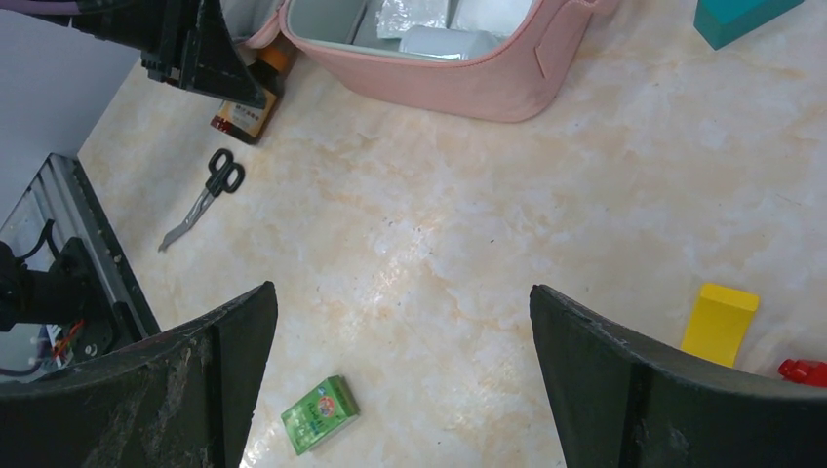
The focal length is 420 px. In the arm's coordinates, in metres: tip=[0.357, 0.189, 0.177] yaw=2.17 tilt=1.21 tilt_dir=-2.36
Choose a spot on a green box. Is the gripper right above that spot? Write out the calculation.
Green box: pixel (326, 409)
Spot straight below the gripper: (509, 331)
Offset right in the picture ≈ -0.143 m
Offset up in the picture ≈ -0.055 m
Picture right, in the arm's axes = (cos(yaw), sin(yaw)) = (cos(2.17), sin(2.17)) = (-0.564, 0.826)
Picture up, in the arm's axes = (-sin(yaw), cos(yaw)) = (-0.826, -0.564)
Move = offset right × picture right + offset up × picture up = -0.143 × (-0.564, 0.826) + (-0.055) × (-0.826, -0.564) = (0.126, -0.087) m
Goal = tip + move = (0.357, 0.189) + (0.126, -0.087) = (0.483, 0.102) m
Length of the move = √(0.126² + (-0.087)²) = 0.153 m
Lined up (within 0.02 m)? 0.153 ≥ 0.02, so no
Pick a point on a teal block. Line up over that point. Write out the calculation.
Teal block: pixel (725, 29)
Spot straight below the gripper: (509, 331)
Offset right in the picture ≈ 0.150 m
Offset up in the picture ≈ 0.170 m
Picture right, in the arm's axes = (cos(yaw), sin(yaw)) = (cos(2.17), sin(2.17)) = (-0.564, 0.826)
Picture up, in the arm's axes = (-sin(yaw), cos(yaw)) = (-0.826, -0.564)
Move = offset right × picture right + offset up × picture up = 0.150 × (-0.564, 0.826) + 0.170 × (-0.826, -0.564) = (-0.225, 0.028) m
Goal = tip + move = (0.357, 0.189) + (-0.225, 0.028) = (0.132, 0.217) m
Length of the move = √((-0.225)² + 0.028²) = 0.227 m
Lined up already (within 0.02 m)? 0.227 ≥ 0.02, so no
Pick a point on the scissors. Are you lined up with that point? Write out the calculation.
Scissors: pixel (222, 173)
Spot straight below the gripper: (509, 331)
Offset right in the picture ≈ -0.306 m
Offset up in the picture ≈ 0.183 m
Picture right, in the arm's axes = (cos(yaw), sin(yaw)) = (cos(2.17), sin(2.17)) = (-0.564, 0.826)
Picture up, in the arm's axes = (-sin(yaw), cos(yaw)) = (-0.826, -0.564)
Move = offset right × picture right + offset up × picture up = -0.306 × (-0.564, 0.826) + 0.183 × (-0.826, -0.564) = (0.021, -0.356) m
Goal = tip + move = (0.357, 0.189) + (0.021, -0.356) = (0.378, -0.167) m
Length of the move = √(0.021² + (-0.356)²) = 0.357 m
Lined up (within 0.02 m)? 0.357 ≥ 0.02, so no
